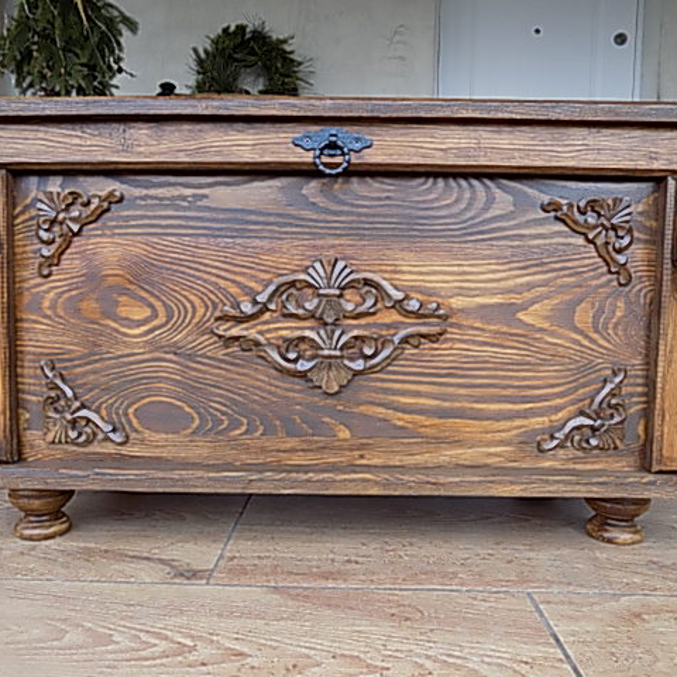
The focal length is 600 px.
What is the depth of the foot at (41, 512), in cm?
70.9
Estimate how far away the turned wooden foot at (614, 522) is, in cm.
70.3
